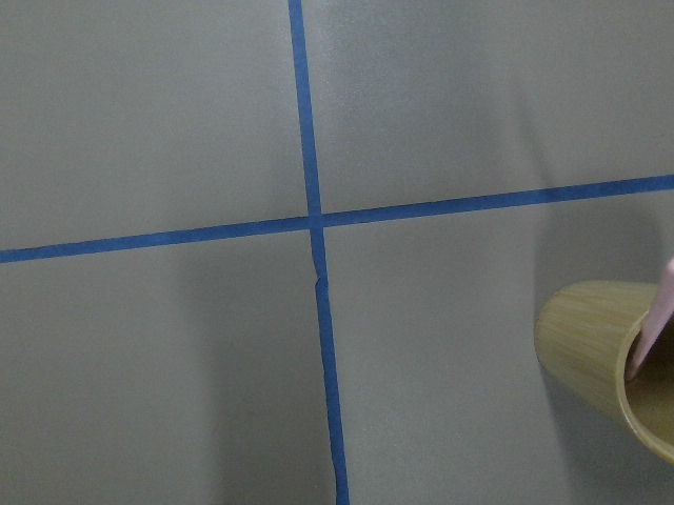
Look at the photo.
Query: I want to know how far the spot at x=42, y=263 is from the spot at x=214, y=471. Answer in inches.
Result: They're about 8.4 inches apart.
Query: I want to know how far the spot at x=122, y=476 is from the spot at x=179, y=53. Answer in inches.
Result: They're about 13.1 inches apart.
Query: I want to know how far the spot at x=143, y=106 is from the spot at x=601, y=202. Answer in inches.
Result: They're about 13.7 inches apart.
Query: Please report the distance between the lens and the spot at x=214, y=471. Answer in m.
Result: Depth: 0.371 meters.
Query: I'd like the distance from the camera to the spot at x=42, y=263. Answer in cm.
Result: 38.7 centimeters, roughly.
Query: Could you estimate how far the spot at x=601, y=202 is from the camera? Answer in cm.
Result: 34.4 centimeters from the camera.
